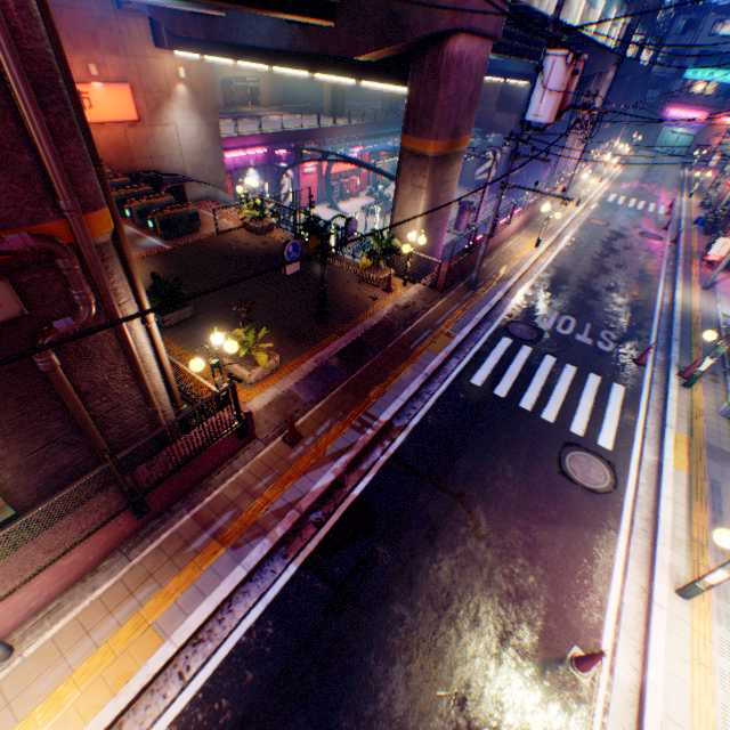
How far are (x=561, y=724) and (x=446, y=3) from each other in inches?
635

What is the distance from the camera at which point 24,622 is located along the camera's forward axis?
566 cm

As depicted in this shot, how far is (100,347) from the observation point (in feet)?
20.6

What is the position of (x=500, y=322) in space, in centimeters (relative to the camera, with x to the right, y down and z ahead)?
(524, -166, 1416)

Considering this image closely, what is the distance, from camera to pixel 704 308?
53.1 ft

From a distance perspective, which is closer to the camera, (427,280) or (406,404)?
(406,404)

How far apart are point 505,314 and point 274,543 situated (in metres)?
12.0

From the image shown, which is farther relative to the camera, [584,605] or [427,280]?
[427,280]

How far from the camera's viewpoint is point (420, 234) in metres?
14.8

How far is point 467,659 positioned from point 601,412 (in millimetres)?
7962

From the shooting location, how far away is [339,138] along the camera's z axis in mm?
38250

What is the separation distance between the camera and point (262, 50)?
15.6 m

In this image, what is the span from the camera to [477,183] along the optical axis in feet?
168

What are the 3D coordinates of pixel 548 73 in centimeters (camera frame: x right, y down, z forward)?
(500, -796, 997)

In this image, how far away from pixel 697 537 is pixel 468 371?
6.47 m

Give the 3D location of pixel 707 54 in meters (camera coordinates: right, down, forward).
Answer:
(45.52, -41.27, 48.47)

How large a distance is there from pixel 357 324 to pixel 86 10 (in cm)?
1942

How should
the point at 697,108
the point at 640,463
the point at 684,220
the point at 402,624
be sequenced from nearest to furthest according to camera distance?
1. the point at 402,624
2. the point at 640,463
3. the point at 684,220
4. the point at 697,108

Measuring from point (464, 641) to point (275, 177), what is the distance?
1392 inches

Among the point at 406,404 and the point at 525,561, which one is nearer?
the point at 525,561

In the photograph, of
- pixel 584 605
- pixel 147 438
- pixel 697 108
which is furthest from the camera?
pixel 697 108

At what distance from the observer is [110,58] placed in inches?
699

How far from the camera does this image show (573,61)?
32.1ft
